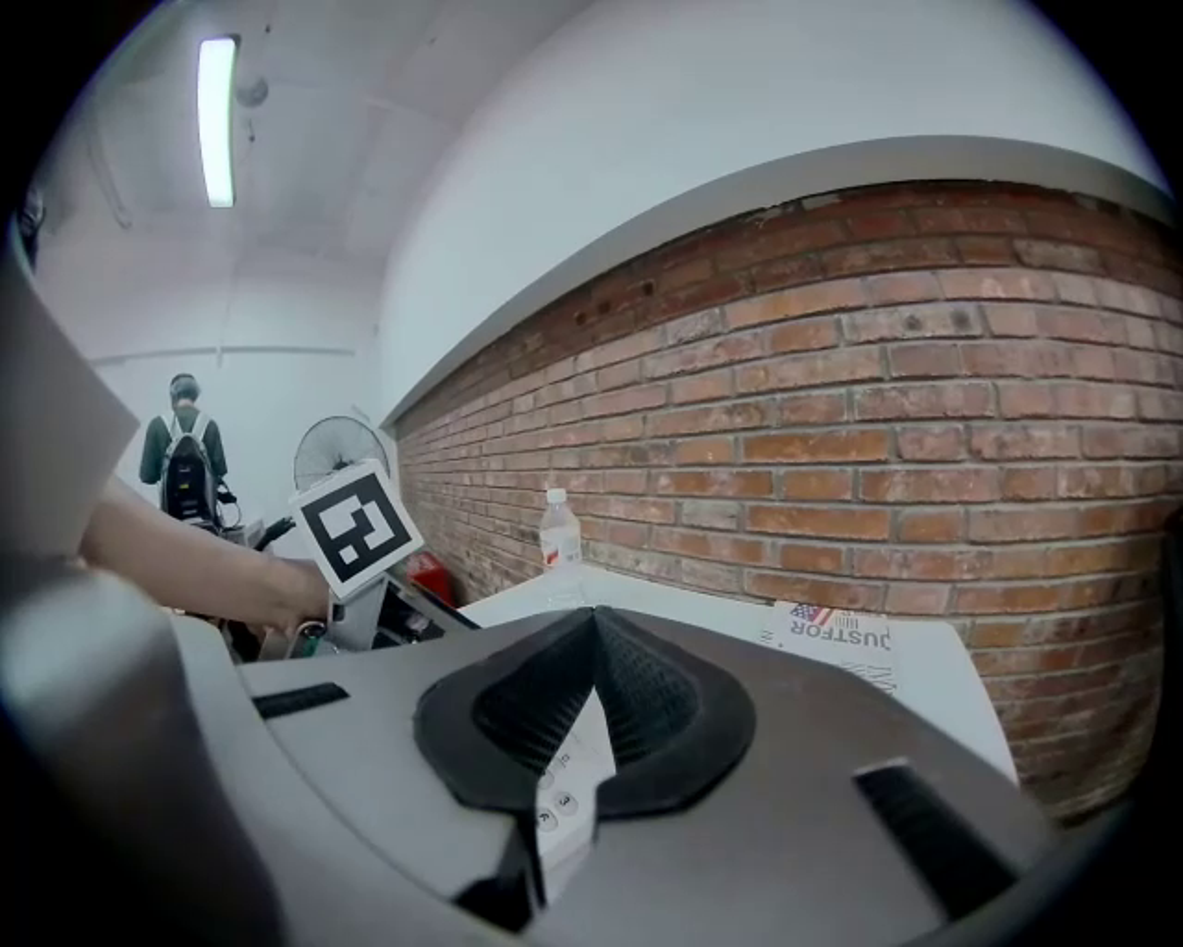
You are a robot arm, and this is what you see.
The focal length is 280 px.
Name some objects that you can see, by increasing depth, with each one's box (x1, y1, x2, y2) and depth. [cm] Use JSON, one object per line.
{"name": "clear plastic bottle", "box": [540, 488, 584, 609], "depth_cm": 44.2}
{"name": "red plastic object", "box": [407, 553, 457, 609], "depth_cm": 121.1}

